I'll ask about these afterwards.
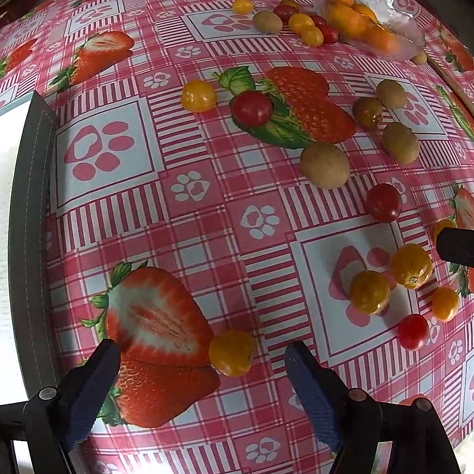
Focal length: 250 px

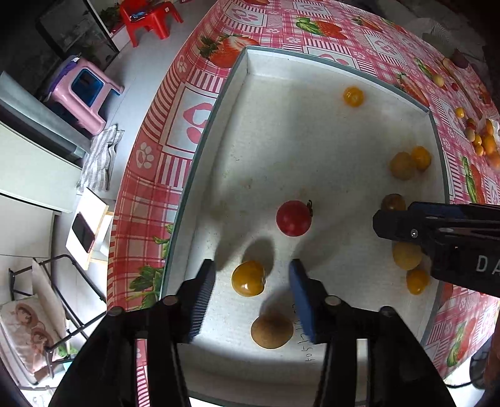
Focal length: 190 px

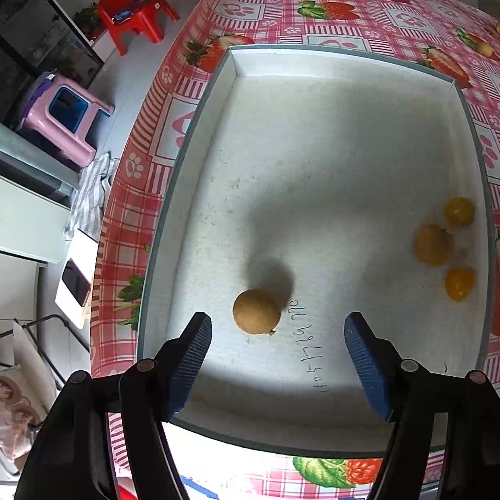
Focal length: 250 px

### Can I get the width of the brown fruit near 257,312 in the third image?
Maybe 1.1 inches.

